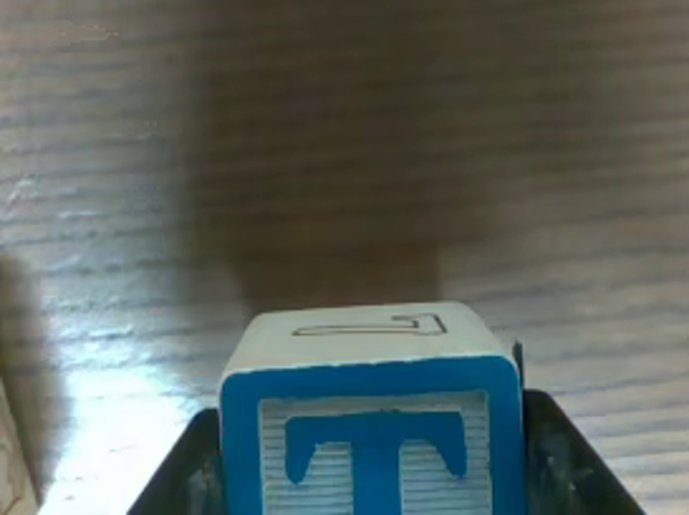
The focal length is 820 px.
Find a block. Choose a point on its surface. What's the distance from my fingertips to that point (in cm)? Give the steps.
Where the fingertips would meet: pixel (353, 481), depth ≈ 9.5 cm
Block: pixel (372, 390), depth ≈ 8.2 cm
Ahead = object depth − fingertip depth = 8.2 − 9.5 = -1.3 cm
Right of the fingertips ≈ 0.2 cm
Down from the fingertips ≈ -1.4 cm
Straight-line distance = √(ahead² + right² + down²) = √((-1.3)² + 0.2² + (-1.4)²) = 1.9 cm
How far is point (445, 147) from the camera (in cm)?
12.8
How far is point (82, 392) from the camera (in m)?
0.128
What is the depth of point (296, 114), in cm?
12.6
